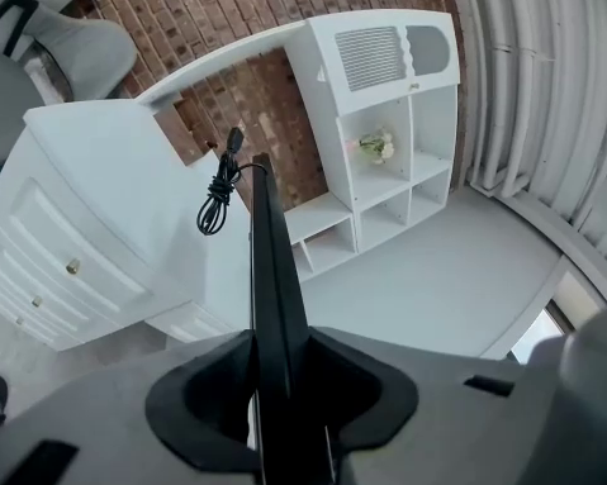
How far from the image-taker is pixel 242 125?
0.726 metres

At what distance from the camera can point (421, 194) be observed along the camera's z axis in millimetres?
1178

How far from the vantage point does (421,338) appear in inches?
33.79

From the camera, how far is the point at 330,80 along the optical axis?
458 mm

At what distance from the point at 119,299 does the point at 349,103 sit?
2.601 ft

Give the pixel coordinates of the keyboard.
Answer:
[273, 283]

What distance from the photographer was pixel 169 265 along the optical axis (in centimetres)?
29.1

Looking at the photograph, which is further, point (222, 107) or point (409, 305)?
point (409, 305)

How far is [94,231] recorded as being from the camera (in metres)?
0.176

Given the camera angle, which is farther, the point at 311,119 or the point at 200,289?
the point at 311,119

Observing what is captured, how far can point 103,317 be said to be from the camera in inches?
10.96

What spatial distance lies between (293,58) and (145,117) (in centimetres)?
55.2

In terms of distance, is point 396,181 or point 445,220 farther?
point 445,220

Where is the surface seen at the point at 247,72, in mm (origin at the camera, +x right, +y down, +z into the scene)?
(-202, -692, 594)

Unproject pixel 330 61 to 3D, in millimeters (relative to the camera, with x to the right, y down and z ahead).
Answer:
(95, -513, 423)

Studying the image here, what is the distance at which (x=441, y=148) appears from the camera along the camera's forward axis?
885mm

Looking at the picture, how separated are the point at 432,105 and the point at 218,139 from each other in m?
1.064

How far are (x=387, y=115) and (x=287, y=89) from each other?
0.452 m
